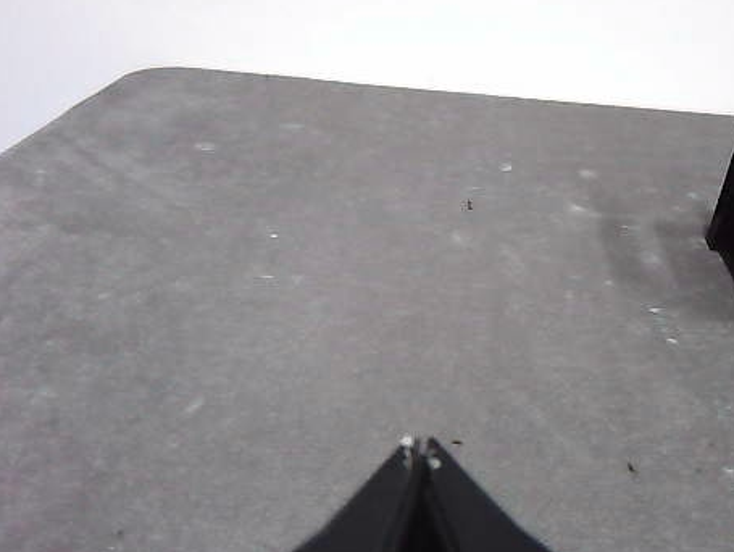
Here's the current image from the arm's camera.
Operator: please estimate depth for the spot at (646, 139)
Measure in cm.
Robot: 62.1 centimeters
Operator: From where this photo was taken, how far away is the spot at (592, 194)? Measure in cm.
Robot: 51.6 centimeters
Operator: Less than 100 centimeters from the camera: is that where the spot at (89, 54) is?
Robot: yes
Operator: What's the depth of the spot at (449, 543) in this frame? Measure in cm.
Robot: 9.0 centimeters
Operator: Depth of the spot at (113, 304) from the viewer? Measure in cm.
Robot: 37.8 centimeters
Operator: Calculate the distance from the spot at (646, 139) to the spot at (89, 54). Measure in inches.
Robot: 20.7 inches
